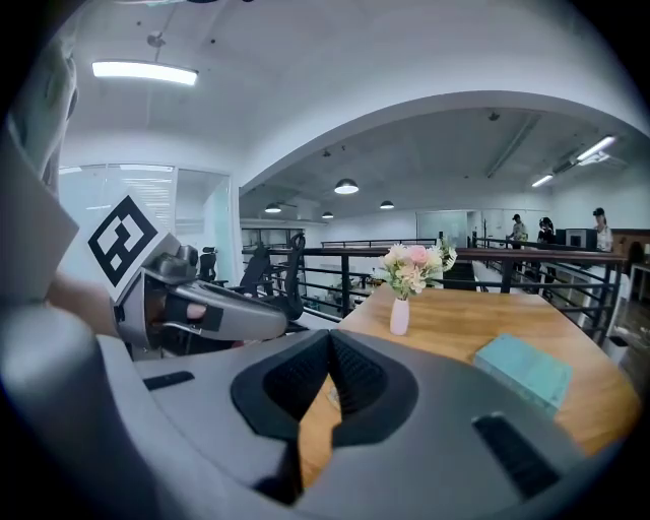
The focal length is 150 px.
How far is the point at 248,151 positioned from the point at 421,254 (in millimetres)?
3117

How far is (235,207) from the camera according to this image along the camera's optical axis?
234.6 centimetres

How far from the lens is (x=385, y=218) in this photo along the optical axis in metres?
5.541

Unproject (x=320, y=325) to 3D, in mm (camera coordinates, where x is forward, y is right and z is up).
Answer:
(1547, -74, -726)

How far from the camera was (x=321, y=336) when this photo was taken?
94 millimetres

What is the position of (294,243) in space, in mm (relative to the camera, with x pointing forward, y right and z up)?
(1464, -324, 137)

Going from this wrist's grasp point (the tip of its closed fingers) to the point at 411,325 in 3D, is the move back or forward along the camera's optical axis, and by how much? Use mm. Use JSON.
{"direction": "forward", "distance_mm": 376}

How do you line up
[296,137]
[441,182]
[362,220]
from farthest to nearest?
[362,220], [441,182], [296,137]

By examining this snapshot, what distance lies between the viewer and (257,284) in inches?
67.13

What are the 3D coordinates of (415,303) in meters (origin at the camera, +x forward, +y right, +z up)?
(0.650, 0.418, -0.217)

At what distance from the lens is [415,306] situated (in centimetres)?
62.3

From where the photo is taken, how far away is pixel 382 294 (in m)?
0.800

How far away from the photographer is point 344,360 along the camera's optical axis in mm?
84

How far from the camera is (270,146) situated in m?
1.814

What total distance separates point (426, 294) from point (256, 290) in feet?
5.734

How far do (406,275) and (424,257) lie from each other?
6.2cm

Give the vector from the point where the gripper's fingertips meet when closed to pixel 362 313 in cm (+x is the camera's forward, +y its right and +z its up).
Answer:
(50.5, 15.2, -18.2)

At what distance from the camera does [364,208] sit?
5.578m

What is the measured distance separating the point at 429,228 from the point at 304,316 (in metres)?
5.156

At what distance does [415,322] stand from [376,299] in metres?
0.259

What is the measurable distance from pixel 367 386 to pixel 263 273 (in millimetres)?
1967

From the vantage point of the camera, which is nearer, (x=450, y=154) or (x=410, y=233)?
(x=450, y=154)

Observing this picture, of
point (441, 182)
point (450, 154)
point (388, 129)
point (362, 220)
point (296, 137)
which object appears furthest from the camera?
point (362, 220)

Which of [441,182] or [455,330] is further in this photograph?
[441,182]

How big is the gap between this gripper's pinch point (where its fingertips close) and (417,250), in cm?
29.9

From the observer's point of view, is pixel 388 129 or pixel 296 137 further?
pixel 388 129

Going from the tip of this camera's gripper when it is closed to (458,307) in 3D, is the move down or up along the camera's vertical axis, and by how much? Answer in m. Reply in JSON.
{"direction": "down", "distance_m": 0.170}
